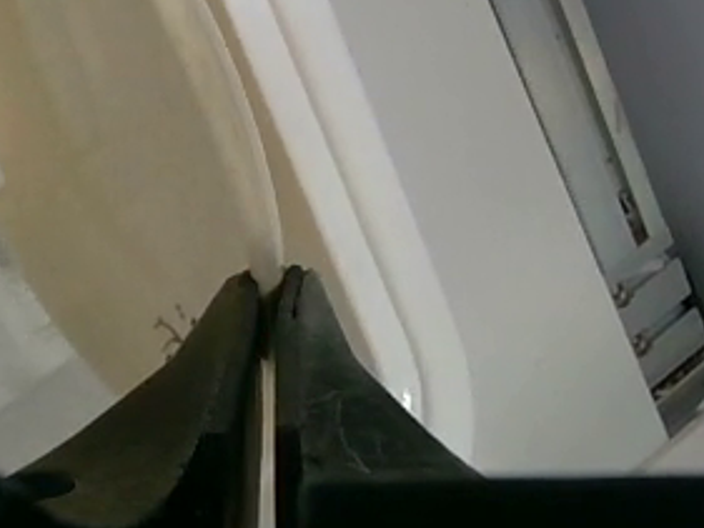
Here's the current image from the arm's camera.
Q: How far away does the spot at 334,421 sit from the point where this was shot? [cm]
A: approx. 9.0 centimeters
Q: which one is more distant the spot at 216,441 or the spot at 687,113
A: the spot at 687,113
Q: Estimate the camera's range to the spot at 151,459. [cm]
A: approx. 8.1 centimeters
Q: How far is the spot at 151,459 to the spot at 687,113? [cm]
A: approx. 41.2 centimeters
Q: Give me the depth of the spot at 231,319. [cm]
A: approx. 12.1 centimeters
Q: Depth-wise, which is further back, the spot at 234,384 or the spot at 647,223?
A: the spot at 647,223
